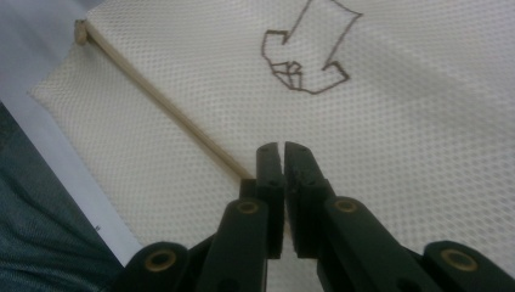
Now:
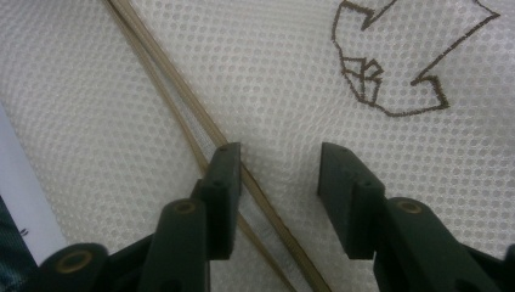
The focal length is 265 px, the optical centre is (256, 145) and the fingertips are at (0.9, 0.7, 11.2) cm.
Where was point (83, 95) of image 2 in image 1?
[125, 130]
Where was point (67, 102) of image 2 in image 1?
[114, 136]
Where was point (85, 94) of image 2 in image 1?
[126, 129]
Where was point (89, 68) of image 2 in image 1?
[121, 112]
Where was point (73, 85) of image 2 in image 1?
[115, 125]
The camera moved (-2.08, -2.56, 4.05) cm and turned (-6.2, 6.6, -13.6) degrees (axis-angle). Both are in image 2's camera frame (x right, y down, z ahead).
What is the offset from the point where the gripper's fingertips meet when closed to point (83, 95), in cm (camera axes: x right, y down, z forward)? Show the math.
Match in image 1: (125, 130)
Lens distortion: small
Corrected for the turn = (125, 130) rotated by (6.2, -6.6, 13.6) degrees = (93, 62)
Shift in y = 62 − 95 = -33 px
Pixels from centre = 62 − 145 = -83 px
Depth = (focal length × move down − pixels from centre × move ahead) ÷ shift = (265 × (-2.56) − (-83) × 4.05) ÷ (-33) = (-678.4 − (-336.15)) ÷ (-33) = -342.25 ÷ (-33) = 10.4 cm
Right of the camera = (x − centre x) × depth ÷ focal length = (83 − 256) × 10.4 ÷ 265 = -6.8 cm
Down from the camera = (y − centre y) × depth ÷ focal length = (95 − 145) × 10.4 ÷ 265 = -2.0 cm
From the fingertips = (right, down, depth) − fingertips = (-6.8, -2.0, 10.4) − (0.9, 0.7, 11.2) = (-7.7, -2.7, -0.8) cm
Between the fingers? no
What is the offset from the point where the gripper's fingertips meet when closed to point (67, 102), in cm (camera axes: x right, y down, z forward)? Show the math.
Match in image 1: (114, 136)
Lens distortion: small
Corrected for the turn = (114, 136) rotated by (6.2, -6.6, 13.6) degrees = (80, 65)
Shift in y = 65 − 102 = -37 px
Pixels from centre = 65 − 145 = -80 px
Depth = (focal length × move down − pixels from centre × move ahead) ÷ shift = (265 × (-2.56) − (-80) × 4.05) ÷ (-37) = (-678.4 − (-324)) ÷ (-37) = -354.4 ÷ (-37) = 9.6 cm
Right of the camera = (x − centre x) × depth ÷ focal length = (67 − 256) × 9.6 ÷ 265 = -6.8 cm
Down from the camera = (y − centre y) × depth ÷ focal length = (102 − 145) × 9.6 ÷ 265 = -1.6 cm
From the fingertips = (right, down, depth) − fingertips = (-6.8, -1.6, 9.6) − (0.9, 0.7, 11.2) = (-7.7, -2.3, -1.6) cm
Between the fingers? no
